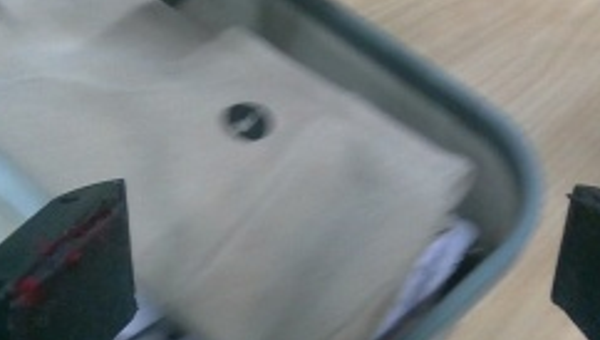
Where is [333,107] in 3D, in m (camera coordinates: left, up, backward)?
(-0.010, 0.019, -0.169)

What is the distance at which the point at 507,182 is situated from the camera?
0.17 meters

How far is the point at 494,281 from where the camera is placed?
0.473 ft

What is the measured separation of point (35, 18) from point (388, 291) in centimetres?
16.1

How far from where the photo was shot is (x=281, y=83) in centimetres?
17.8

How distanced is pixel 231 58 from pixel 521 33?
0.678 feet

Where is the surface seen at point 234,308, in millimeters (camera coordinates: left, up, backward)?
(18, -37, -141)

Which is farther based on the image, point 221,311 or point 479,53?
point 479,53

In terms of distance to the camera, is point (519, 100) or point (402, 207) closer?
point (402, 207)

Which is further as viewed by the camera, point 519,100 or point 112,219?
point 519,100

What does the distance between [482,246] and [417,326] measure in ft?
0.16

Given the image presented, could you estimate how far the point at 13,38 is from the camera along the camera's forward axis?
19.8 centimetres

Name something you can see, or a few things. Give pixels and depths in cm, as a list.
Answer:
- glove [266,207]: 15.3 cm

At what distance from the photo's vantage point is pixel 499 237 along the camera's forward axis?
0.535 feet

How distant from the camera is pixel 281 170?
6.21 inches

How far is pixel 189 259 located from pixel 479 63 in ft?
0.73

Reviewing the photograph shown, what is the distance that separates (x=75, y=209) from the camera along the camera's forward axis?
8.2 cm

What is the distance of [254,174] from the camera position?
6.26 inches
